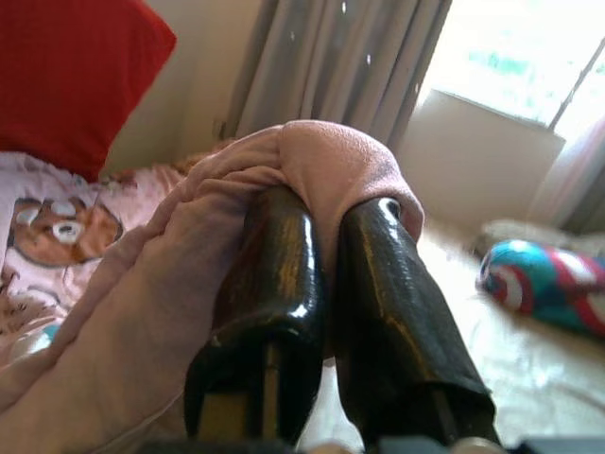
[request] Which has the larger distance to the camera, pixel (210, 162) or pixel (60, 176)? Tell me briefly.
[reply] The more distant is pixel (60, 176).
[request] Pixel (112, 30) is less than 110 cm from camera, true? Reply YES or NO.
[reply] YES.
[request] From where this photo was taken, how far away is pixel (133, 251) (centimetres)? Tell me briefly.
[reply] The depth is 11.3 cm.
